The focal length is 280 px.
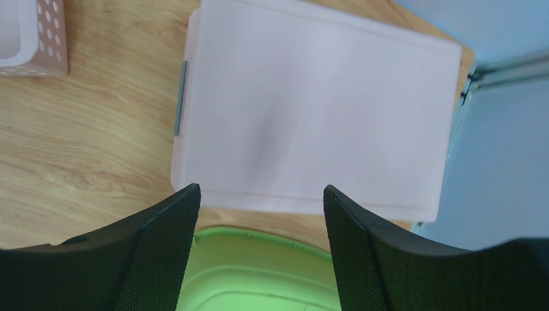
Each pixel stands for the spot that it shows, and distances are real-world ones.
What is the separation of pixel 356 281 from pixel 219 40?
209 millimetres

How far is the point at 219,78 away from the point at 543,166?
1.249 ft

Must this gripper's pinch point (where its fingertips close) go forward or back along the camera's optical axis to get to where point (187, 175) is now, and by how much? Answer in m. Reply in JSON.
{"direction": "forward", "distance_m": 0.084}

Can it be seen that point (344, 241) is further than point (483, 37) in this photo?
No

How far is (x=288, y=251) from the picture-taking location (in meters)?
0.329

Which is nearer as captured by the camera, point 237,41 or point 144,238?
point 144,238

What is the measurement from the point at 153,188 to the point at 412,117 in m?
0.282

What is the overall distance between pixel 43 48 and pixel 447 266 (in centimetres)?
28.2

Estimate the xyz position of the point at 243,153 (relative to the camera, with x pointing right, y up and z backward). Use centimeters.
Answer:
(-2.5, 0.1, -24.3)

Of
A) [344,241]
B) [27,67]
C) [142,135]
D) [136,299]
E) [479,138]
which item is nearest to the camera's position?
[136,299]

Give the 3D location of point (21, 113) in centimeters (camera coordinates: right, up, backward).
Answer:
(-24.5, 3.9, -27.0)

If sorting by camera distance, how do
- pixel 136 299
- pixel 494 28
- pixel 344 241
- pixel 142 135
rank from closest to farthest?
pixel 136 299, pixel 344 241, pixel 142 135, pixel 494 28

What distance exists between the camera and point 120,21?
0.934 feet

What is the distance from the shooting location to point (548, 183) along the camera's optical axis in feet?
1.028

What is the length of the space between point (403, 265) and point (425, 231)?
1.389 ft

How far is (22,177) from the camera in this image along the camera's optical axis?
0.273 meters

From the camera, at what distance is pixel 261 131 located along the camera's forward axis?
0.245 metres

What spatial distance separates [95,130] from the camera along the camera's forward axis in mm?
286

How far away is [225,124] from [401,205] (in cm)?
19.5

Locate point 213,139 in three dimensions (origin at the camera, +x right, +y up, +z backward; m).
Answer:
(-0.049, 0.012, -0.236)

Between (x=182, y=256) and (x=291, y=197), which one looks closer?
(x=182, y=256)

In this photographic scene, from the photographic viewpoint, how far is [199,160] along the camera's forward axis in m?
0.235

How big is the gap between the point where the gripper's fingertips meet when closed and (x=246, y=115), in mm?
107

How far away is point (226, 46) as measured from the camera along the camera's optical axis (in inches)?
9.18

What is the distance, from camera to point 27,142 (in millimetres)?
273

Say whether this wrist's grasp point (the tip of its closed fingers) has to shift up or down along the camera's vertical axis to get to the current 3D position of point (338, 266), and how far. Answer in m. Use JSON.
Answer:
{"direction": "down", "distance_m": 0.026}

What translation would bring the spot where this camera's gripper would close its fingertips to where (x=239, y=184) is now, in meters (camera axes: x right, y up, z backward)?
(-0.023, -0.008, -0.095)
